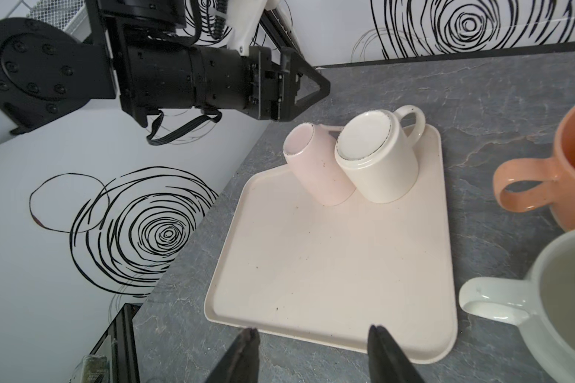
Pushing the mug at (376, 158) leftward: does that bring it nearer the image centre?
a: no
b: yes
b
Is the mug at (376, 158) closer to the left or right edge of the photo?
a: left
b: right
b
